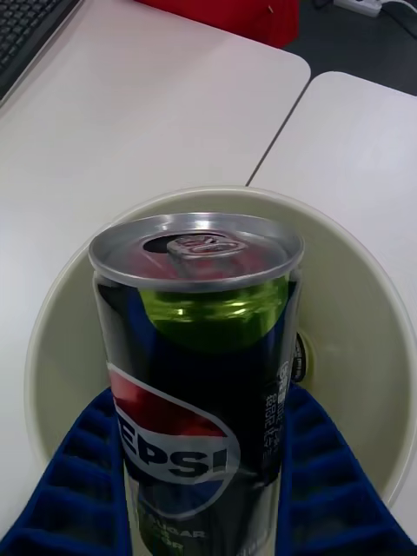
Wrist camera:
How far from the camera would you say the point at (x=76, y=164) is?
Approx. 48.9 cm.
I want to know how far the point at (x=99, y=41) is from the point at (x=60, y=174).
Approx. 27.1 cm.
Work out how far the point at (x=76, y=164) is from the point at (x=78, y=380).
Approx. 36.7 cm.
